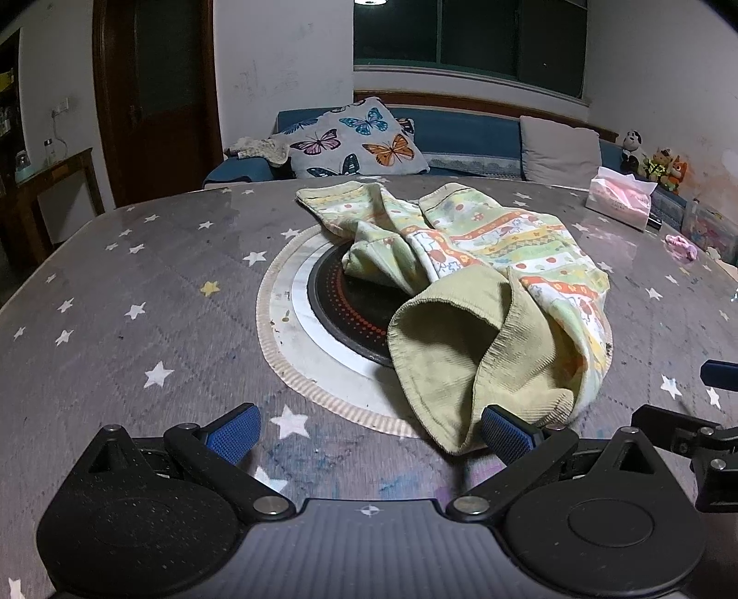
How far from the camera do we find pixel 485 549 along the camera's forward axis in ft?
0.151

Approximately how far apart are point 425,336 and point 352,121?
155.3 cm

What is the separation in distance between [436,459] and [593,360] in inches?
4.11

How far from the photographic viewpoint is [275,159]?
1.331 meters

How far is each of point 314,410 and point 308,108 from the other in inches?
74.24

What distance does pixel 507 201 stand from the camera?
1.529 ft

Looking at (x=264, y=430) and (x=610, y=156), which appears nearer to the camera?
(x=264, y=430)

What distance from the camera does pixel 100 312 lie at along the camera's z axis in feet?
0.800

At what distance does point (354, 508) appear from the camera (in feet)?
0.196

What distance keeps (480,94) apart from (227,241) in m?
2.470

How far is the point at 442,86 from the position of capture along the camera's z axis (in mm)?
1927

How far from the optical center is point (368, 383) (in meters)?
0.200

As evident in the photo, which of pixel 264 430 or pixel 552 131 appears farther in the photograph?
pixel 552 131

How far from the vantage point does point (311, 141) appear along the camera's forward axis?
4.498 ft

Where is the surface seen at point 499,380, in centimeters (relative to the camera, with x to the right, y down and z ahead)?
(7.1, 3.1, 17.6)

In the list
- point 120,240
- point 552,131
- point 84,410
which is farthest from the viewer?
point 552,131

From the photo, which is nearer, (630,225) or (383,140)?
(630,225)

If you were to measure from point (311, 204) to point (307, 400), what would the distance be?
300 millimetres

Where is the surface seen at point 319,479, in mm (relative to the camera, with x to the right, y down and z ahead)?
(-24, 74, 148)

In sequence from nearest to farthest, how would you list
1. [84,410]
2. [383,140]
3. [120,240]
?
[84,410] < [120,240] < [383,140]

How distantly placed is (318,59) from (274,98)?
1.090 ft

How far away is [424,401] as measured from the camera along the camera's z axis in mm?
175

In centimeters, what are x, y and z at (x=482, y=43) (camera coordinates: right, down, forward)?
(88.8, -222.0, 188.9)
